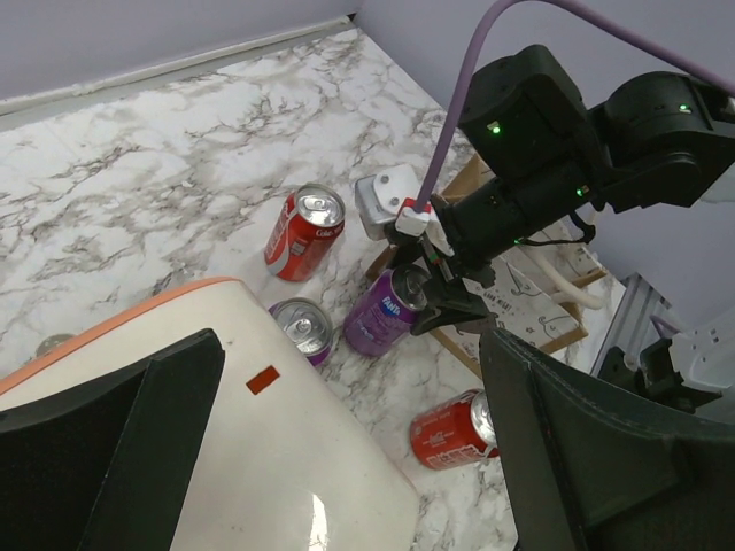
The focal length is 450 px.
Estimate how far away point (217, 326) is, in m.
0.217
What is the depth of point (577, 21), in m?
0.695
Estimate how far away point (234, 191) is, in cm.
55.7
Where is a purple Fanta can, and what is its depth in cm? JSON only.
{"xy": [384, 316], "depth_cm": 44.7}
